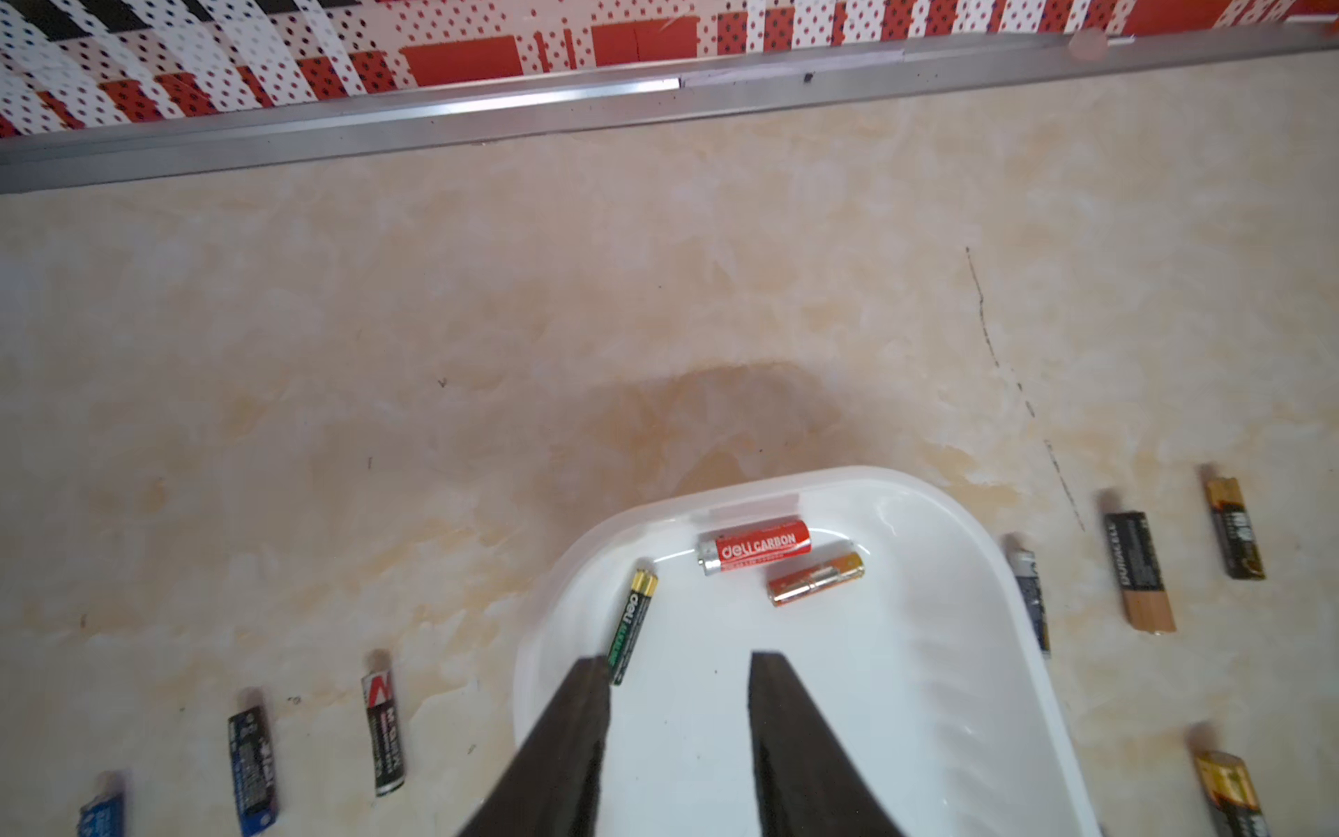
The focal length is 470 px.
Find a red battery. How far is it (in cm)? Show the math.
Position in the image: (783, 542)
Opposite edges: (698, 559), (810, 535)
Size in pixels = √((810 - 698)² + (559 - 535)²) = 115 px
Actual size ≈ 5.0 cm
Distance from the camera = focal length × actual size / size in pixels = 470 × 5.0 / 115 = 20.4 cm
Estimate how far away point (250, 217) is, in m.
0.258
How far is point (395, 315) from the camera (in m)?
0.247
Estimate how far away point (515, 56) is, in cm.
30.6
